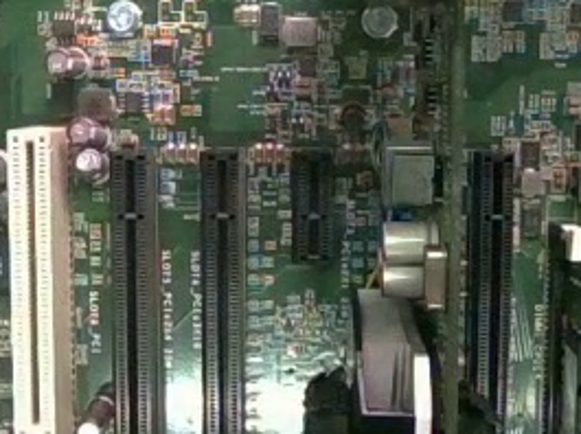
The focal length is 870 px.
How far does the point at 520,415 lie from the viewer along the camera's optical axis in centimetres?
20.8

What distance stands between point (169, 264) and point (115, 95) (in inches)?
1.63

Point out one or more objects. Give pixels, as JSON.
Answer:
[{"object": "gpu", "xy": [397, 384]}]

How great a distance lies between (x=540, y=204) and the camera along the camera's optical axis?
20.1cm

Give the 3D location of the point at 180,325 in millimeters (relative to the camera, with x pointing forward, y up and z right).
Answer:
(209, -25, -25)

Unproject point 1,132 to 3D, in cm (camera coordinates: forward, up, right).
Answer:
(20.4, 2.0, -6.7)

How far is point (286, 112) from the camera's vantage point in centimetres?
20.0

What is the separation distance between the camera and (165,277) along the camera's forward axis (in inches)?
8.15

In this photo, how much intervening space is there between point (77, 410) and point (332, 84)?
9.7cm

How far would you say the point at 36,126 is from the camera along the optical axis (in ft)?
0.666

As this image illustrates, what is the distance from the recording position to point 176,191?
204 millimetres

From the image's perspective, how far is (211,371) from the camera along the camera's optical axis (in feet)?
0.688

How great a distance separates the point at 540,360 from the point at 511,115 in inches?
2.32

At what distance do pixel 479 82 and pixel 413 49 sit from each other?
0.017 m

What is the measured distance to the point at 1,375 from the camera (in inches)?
8.34
